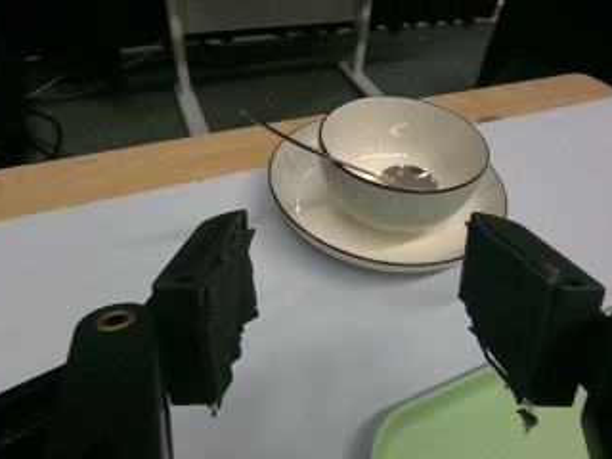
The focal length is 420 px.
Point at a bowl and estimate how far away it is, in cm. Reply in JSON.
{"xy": [383, 132], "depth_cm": 32.2}
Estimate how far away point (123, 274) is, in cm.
27.4
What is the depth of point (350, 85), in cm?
181.5
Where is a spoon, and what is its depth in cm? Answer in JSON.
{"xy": [410, 176], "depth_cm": 31.6}
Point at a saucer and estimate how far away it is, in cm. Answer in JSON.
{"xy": [318, 217], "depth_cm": 31.1}
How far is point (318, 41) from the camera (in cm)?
213.9
